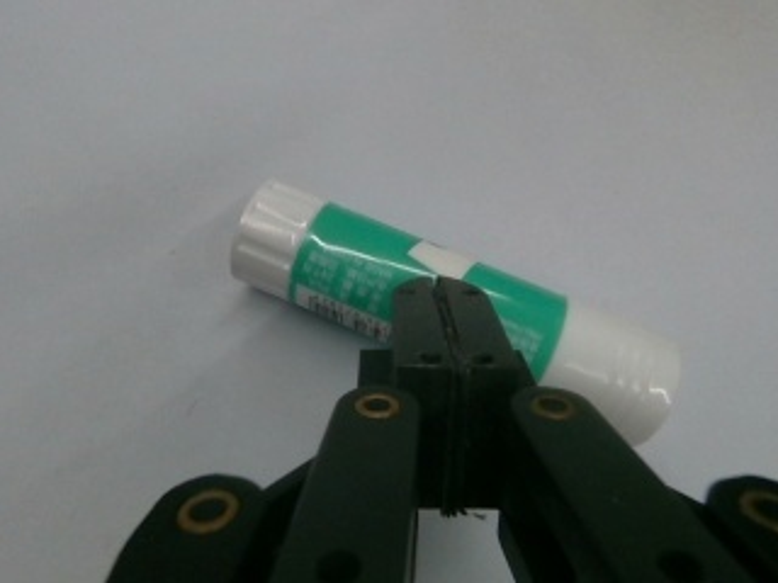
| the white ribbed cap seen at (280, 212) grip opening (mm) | 14 |
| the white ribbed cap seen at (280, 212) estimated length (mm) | 24 |
